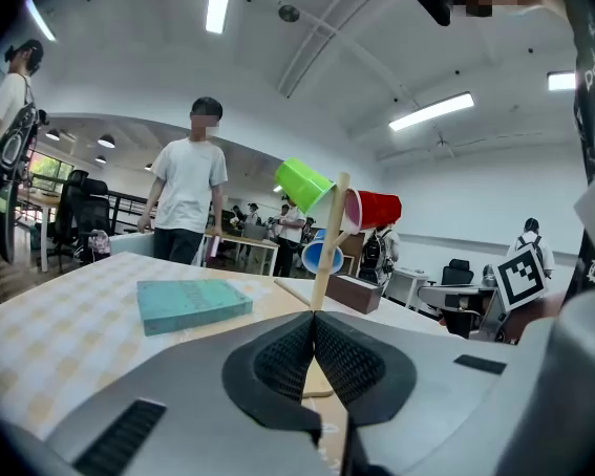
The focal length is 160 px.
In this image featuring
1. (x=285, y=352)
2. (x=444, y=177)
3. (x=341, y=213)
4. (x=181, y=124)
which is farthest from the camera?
(x=444, y=177)

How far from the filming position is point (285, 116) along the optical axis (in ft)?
8.601

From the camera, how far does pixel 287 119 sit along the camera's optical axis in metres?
2.637

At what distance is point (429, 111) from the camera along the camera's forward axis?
1.391 m

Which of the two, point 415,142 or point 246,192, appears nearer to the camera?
point 415,142

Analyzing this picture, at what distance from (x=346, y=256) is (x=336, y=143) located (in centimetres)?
299.6

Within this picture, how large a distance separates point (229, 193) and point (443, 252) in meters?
5.597

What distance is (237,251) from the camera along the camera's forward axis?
3.886m

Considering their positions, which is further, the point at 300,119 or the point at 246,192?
the point at 246,192

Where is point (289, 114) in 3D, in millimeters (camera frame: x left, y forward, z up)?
(202, 2633, 2400)

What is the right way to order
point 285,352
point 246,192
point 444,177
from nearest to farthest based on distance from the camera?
point 285,352, point 444,177, point 246,192

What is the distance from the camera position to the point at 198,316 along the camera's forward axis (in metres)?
0.283

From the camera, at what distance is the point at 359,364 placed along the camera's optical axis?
61 mm

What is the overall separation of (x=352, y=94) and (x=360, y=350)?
3.571m

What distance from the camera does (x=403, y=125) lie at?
185.6cm

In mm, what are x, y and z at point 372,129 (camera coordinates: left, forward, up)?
(-1520, 2706, 2280)

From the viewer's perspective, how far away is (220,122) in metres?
2.206

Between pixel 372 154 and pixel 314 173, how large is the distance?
4389 mm

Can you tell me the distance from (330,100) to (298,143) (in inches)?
43.73

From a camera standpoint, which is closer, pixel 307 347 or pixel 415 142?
pixel 307 347

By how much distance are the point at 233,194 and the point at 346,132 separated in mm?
3538

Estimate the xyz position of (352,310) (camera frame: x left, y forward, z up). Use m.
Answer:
(-0.198, 0.538, -0.272)

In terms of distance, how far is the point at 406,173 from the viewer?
3274mm
